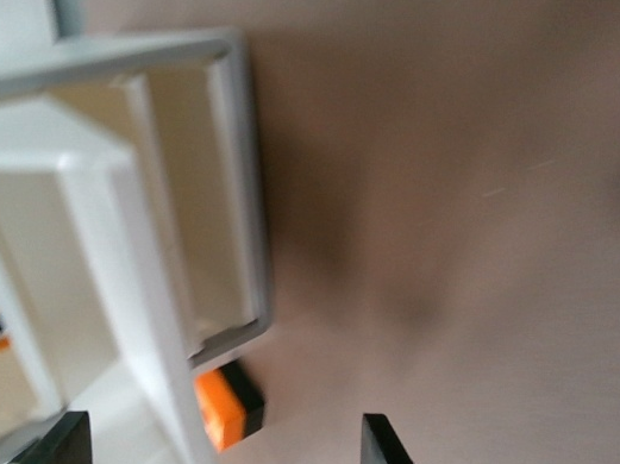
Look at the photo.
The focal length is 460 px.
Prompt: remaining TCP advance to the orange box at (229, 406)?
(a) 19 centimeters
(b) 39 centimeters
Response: b

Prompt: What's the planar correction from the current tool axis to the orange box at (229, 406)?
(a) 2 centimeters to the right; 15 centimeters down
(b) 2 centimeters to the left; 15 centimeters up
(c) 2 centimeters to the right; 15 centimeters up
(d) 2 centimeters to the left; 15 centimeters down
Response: d

